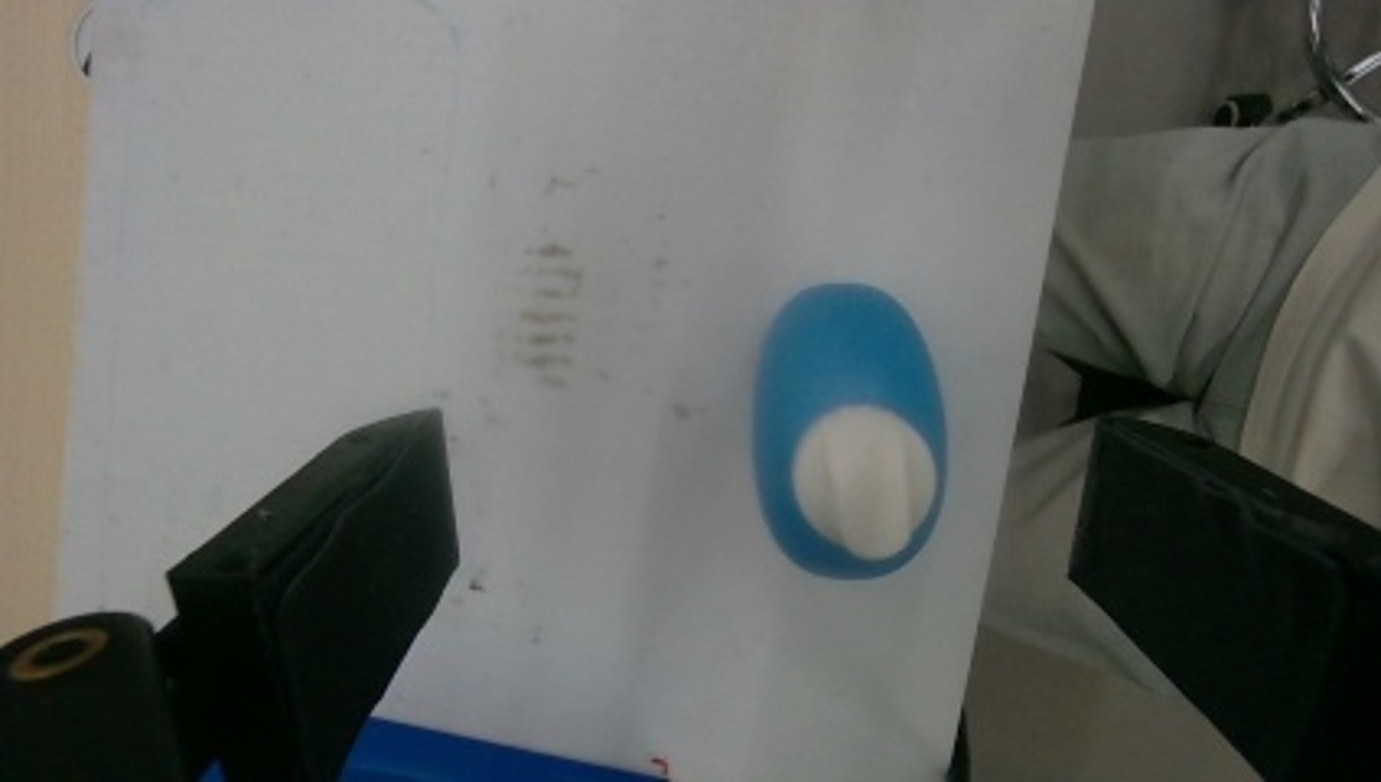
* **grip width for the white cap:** 3.3 centimetres
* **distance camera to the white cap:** 16.2 centimetres
